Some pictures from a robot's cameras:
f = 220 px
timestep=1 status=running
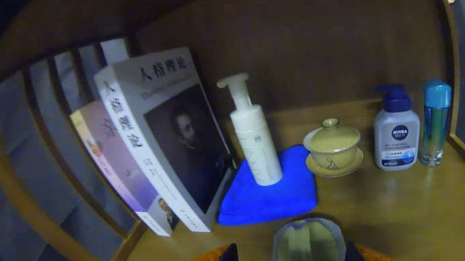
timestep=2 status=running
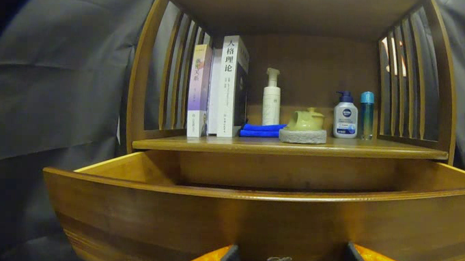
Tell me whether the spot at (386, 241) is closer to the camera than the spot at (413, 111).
Yes
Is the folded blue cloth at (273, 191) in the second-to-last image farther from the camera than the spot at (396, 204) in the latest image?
Yes
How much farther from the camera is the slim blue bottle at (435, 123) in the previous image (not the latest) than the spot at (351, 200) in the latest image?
88 millimetres
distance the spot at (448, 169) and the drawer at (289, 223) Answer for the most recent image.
Approximately 270 millimetres
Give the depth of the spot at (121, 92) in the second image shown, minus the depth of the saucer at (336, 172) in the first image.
650 millimetres
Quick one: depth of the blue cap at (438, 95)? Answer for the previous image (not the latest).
Approximately 183 millimetres
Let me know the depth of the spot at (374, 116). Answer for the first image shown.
Approximately 316 millimetres
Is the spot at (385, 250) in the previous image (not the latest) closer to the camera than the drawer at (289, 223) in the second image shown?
No
